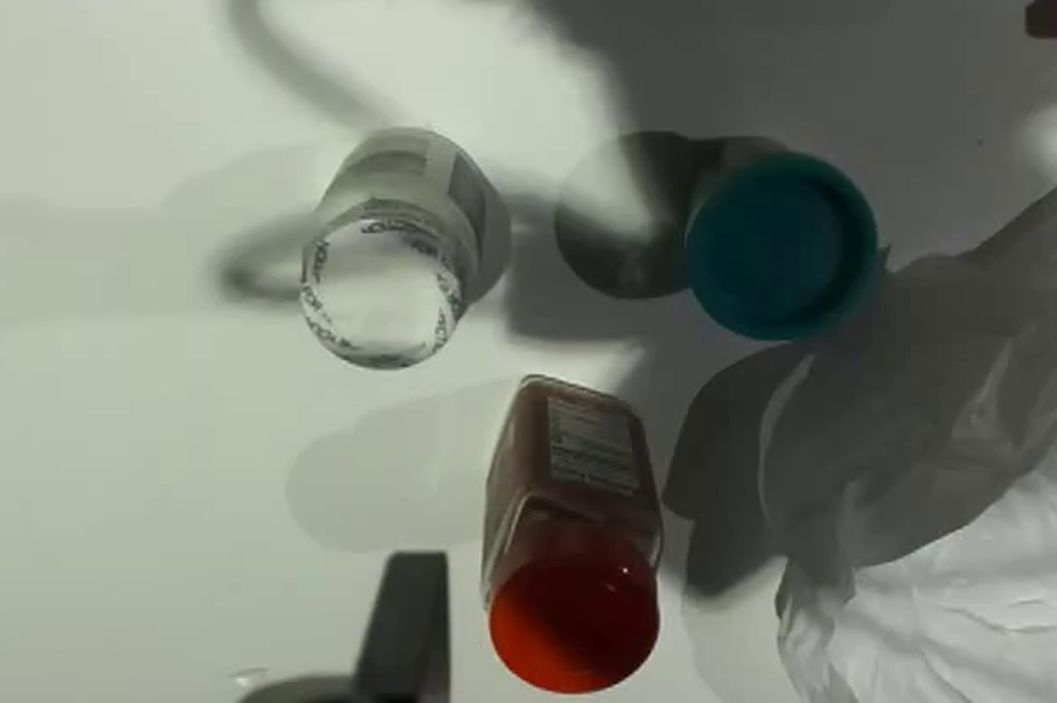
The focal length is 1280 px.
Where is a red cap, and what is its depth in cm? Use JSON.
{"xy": [575, 576], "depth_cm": 30.1}
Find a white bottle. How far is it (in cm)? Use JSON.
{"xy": [389, 254], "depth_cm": 30.4}
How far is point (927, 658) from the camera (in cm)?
43.2
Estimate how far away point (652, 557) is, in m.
0.327
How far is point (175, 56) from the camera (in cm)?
37.2
